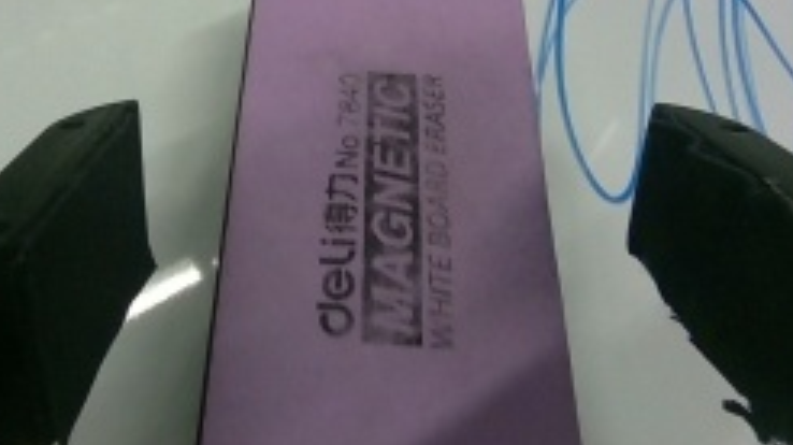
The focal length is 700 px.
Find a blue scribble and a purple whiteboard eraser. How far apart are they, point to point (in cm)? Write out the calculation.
Blue scribble: pixel (730, 91), depth ≈ 15.7 cm
Purple whiteboard eraser: pixel (388, 401), depth ≈ 9.0 cm
Gap in the image plane ≈ 9.4 cm
Depth gap = 15.7 − 9.0 = 6.7 cm
Distance = √(gap in the image plane² + depth gap²) = √(9.4² + 6.7²) = 11.5 cm
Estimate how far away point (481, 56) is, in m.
0.122
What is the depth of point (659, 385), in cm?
12.4
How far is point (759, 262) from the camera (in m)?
0.075
